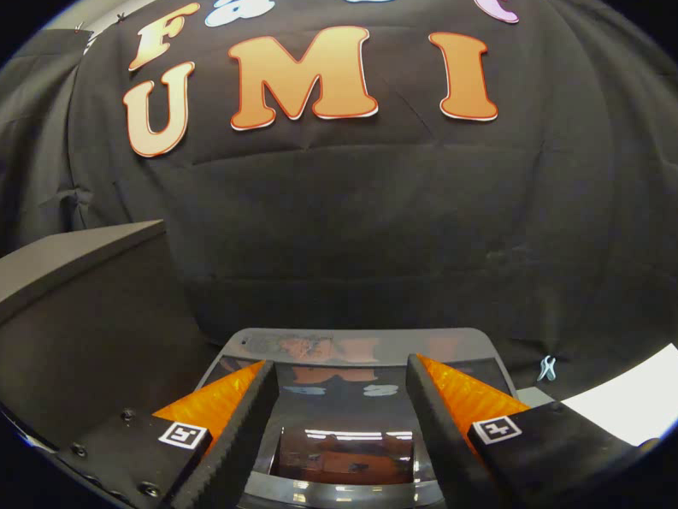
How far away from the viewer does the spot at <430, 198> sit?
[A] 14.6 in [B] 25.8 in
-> B
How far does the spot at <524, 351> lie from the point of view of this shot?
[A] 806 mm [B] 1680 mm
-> A
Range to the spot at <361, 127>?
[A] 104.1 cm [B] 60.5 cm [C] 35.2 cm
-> B
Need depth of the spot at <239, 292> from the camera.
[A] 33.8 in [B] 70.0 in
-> A
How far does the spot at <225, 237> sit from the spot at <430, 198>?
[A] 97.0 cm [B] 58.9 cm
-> B
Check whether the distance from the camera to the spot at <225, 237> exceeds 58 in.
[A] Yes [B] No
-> B
